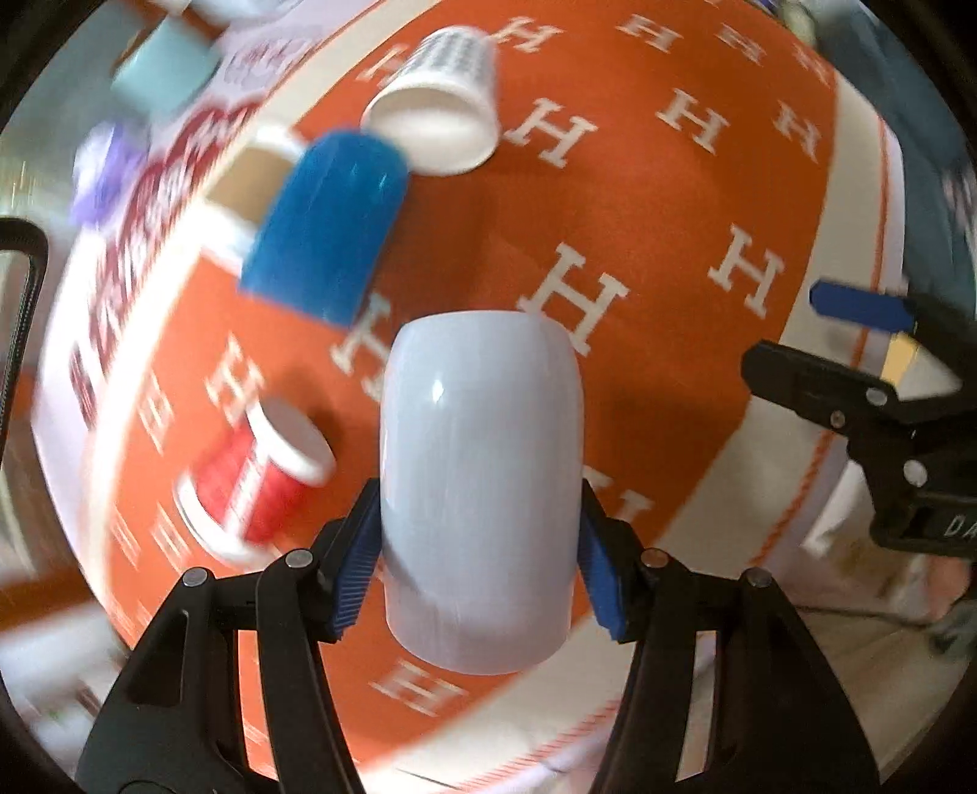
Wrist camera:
<question>the pale lilac cup @ 479,482, width
(Unit: centimeters) Write numbers in words.</question>
<answer>five centimetres</answer>
<question>In terms of distance to the camera, which is greater: the red paper cup @ 256,482 or the orange cloth?</question>
<answer>the orange cloth</answer>
